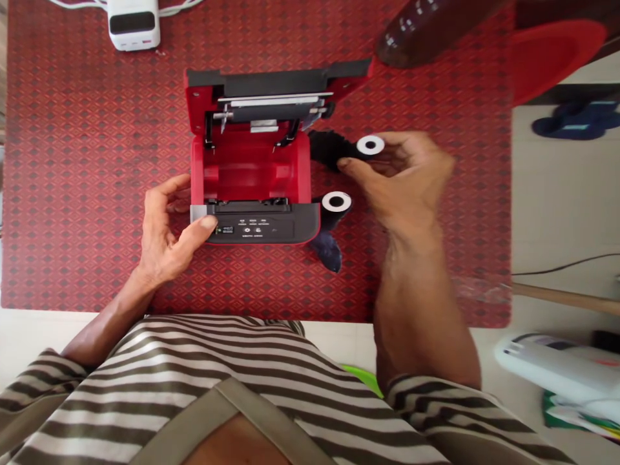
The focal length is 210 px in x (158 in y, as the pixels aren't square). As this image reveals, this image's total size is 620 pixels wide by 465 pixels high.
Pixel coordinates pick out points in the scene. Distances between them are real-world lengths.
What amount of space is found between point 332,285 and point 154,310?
26.0 cm

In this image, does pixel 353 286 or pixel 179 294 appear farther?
pixel 353 286

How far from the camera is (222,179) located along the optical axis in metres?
0.255

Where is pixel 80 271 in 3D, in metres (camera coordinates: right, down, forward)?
(-0.303, 0.081, 0.192)

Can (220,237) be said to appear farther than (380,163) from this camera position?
No

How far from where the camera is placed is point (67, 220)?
0.597ft

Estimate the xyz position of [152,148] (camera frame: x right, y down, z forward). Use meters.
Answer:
(-0.203, -0.166, 0.240)

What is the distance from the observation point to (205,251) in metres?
0.275

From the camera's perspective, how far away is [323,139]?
0.339m

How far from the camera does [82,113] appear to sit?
19.0 cm

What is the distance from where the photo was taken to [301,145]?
9.49 inches

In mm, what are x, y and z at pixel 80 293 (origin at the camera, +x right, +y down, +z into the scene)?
(-301, 124, 191)

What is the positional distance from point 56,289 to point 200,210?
284 millimetres

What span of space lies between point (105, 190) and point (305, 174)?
266 millimetres

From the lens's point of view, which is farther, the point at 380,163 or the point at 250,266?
the point at 380,163

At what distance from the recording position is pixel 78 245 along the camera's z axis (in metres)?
0.190

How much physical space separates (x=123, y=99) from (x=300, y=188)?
31.6 centimetres

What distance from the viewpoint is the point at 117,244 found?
218 mm

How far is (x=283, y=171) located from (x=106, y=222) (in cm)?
25.3

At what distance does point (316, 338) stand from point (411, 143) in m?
1.697

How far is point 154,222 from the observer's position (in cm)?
16.7
